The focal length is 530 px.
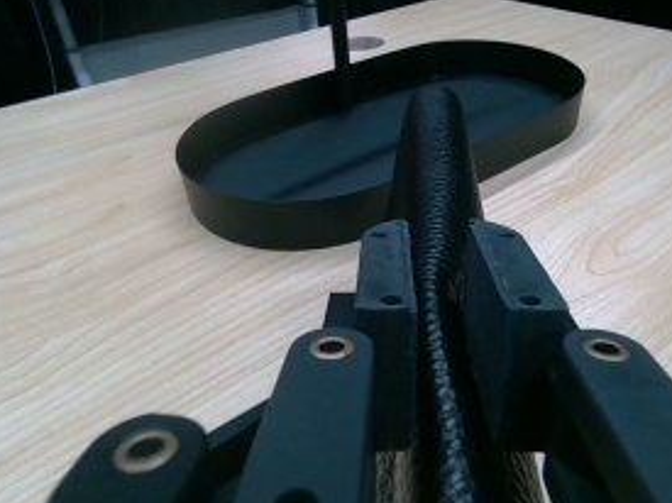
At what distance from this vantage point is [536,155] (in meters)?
0.33

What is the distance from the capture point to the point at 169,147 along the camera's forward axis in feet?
1.27

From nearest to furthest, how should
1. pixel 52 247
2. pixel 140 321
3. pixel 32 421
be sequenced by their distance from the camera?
pixel 32 421 → pixel 140 321 → pixel 52 247

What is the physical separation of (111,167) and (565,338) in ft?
1.17

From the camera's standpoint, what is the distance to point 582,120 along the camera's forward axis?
1.211 feet

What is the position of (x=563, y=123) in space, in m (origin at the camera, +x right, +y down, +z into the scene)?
(0.151, -0.085, 0.337)

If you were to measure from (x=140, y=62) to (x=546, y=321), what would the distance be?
5.614 feet

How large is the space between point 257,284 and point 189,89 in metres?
0.29

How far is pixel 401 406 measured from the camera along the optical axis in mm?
80

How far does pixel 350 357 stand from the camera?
0.230 ft

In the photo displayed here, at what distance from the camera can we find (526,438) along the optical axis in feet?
0.26

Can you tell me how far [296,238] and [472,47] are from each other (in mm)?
264

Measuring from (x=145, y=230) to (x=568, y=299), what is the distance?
8.81 inches

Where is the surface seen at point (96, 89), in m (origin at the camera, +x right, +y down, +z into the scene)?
(-0.217, -0.149, 0.499)

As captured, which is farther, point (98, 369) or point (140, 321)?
point (140, 321)

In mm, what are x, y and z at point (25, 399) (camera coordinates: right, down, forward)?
(-119, 57, 216)

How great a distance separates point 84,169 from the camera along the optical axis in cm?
36.8

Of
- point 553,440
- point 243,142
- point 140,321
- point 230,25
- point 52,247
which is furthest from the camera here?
point 230,25

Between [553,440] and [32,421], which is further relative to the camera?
[32,421]

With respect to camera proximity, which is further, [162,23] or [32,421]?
[162,23]

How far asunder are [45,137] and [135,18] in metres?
1.42

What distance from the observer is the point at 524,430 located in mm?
77

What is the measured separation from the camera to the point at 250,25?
5.525 feet
